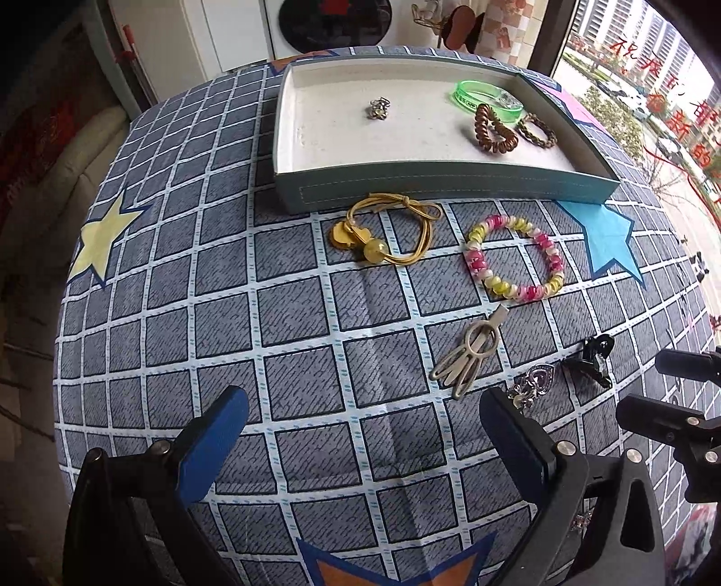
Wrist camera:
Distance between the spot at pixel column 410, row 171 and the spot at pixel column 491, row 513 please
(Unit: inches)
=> Around 7.7in.
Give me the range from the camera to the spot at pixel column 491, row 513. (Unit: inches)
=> It's roughly 4.2in from the lens.
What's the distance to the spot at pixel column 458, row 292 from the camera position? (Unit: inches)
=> I'd estimate 5.9in.
